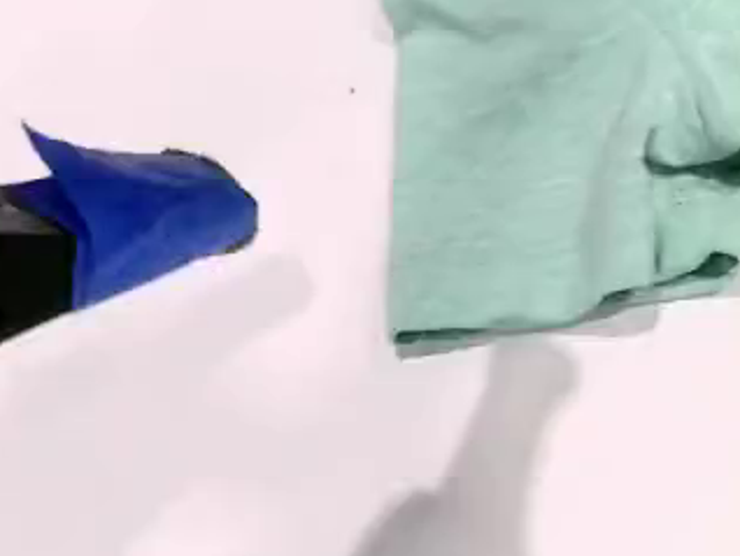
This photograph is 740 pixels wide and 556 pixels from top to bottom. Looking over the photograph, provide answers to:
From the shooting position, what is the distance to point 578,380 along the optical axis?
16.4 cm

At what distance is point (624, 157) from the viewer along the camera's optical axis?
0.541 feet

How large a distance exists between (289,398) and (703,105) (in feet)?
0.31

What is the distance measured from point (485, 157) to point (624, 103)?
0.085 ft

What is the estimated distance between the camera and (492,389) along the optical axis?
17.1 centimetres

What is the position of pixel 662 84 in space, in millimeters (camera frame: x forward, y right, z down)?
(163, 47, -34)

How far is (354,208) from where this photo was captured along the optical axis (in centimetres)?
19.4

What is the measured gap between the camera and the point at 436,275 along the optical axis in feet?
0.59

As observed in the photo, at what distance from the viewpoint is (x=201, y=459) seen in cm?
19.9

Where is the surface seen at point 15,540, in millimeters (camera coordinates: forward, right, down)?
(220, -77, 63)

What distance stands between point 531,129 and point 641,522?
0.238 ft

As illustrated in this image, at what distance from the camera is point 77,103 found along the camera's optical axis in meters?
0.24

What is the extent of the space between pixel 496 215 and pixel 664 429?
0.157 ft

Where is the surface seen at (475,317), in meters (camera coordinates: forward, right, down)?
(0.173, 0.018, 0.007)

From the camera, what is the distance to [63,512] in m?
0.21

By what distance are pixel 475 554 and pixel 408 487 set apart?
1.7cm

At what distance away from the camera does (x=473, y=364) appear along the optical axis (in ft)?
0.57

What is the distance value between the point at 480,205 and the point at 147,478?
0.301ft
